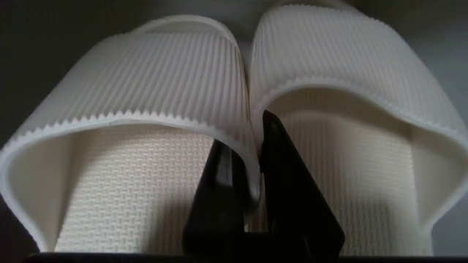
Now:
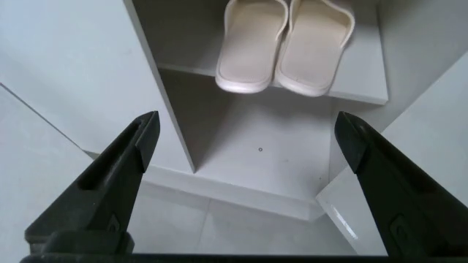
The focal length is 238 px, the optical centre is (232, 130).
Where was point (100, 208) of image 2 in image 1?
on the gripper
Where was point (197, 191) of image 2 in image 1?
out of view
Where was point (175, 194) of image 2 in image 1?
out of view
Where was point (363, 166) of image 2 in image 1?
on the gripper
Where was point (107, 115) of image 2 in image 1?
out of view
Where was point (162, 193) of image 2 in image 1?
out of view
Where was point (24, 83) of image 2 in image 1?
out of view
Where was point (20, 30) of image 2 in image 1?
out of view
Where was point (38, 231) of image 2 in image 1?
on the gripper
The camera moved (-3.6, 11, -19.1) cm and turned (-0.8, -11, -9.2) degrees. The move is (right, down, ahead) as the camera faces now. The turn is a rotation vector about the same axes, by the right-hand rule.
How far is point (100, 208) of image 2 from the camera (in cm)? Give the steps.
Match in image 1: it moves with the camera, so can't triangulate
Estimated depth ≈ 7.2 cm
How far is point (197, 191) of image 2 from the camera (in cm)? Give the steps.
Match in image 1: out of view, so can't triangulate
Estimated depth ≈ 60.6 cm
